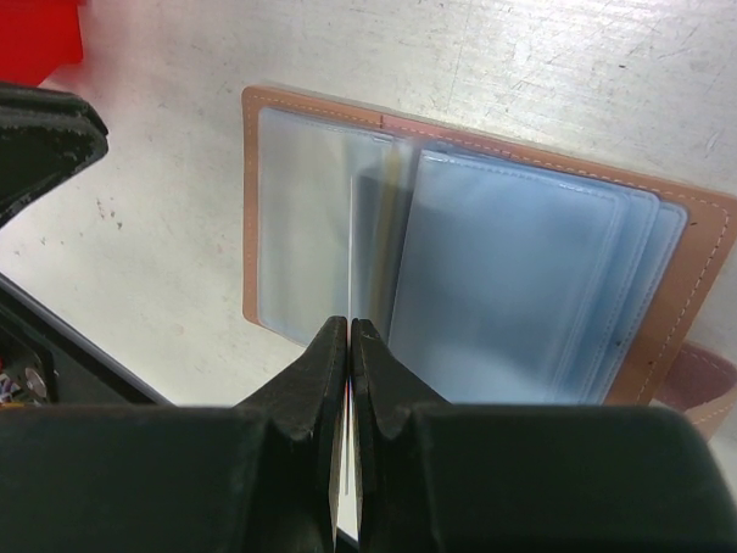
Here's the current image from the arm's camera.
Need depth of the spot at pixel <523, 319> from the camera. Tell me briefly. Answer: About 5.9 inches from the camera.
Depth of the spot at pixel <48, 56> from the viewer? Tell me briefly. Answer: The spot at pixel <48, 56> sits about 8.2 inches away.
Is distance camera to the spot at pixel <222, 486> smaller than 2 inches? Answer: yes
Camera distance of the spot at pixel <160, 145>? Tell me briefly. Answer: Approximately 8.6 inches.
The spot at pixel <104, 76> vs the spot at pixel <78, 253>: is the first one farther from the camera? Answer: no
Camera-to-spot at pixel <76, 207> range? Tell me briefly. Answer: 11.0 inches.
need distance the spot at pixel <222, 486> to the spot at pixel <48, 56>
Tell me briefly. Answer: Roughly 9.8 inches in a straight line.
